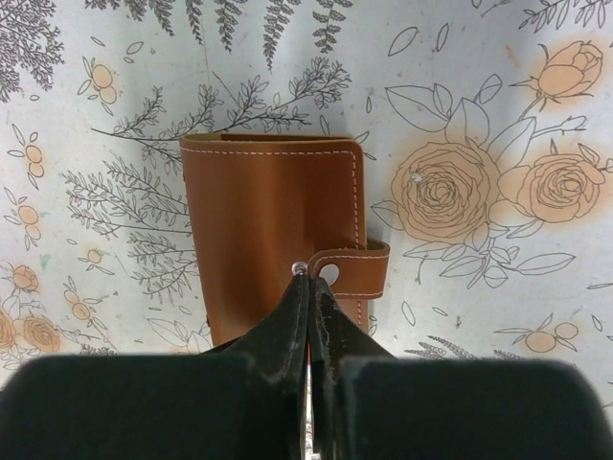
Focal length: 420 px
deeper of point (440, 339) and point (352, 244) ... Point (440, 339)
camera depth of point (571, 213) ... 15.0cm
distance camera to point (236, 95) ... 16.8cm
point (240, 55) range from camera ... 16.2cm
direct distance point (18, 310)–point (571, 213) ... 30.0cm
Euclidean point (352, 244)–point (236, 95) ... 7.6cm
Distance (point (210, 399), point (440, 339)) ... 17.1cm
point (18, 310) depth estimate ... 25.5cm
